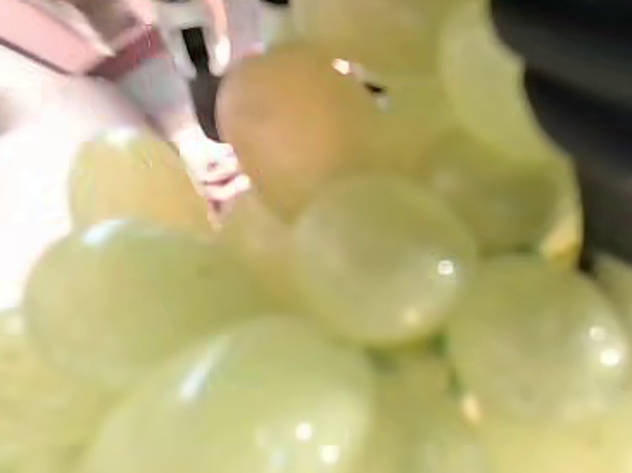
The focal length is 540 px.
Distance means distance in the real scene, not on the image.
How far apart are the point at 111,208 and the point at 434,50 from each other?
0.192 ft

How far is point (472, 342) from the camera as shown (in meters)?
0.069

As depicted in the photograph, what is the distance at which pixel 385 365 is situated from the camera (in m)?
0.075

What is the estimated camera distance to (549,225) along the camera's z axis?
74 mm

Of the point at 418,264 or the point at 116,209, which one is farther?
the point at 116,209

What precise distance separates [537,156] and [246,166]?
1.70 inches

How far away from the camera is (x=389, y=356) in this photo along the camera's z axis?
0.245 feet

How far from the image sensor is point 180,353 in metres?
0.068

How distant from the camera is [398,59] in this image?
7.7 cm

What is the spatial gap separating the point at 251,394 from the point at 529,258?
41 mm

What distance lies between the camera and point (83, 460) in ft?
0.208

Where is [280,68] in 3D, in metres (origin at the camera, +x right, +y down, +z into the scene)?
(-0.005, -0.026, 0.082)

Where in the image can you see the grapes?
(318, 354)

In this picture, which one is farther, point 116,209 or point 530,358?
point 116,209

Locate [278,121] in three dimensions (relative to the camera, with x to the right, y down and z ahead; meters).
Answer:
(-0.006, -0.017, 0.081)

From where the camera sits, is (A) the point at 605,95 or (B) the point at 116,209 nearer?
(A) the point at 605,95

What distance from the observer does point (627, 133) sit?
2.02 inches
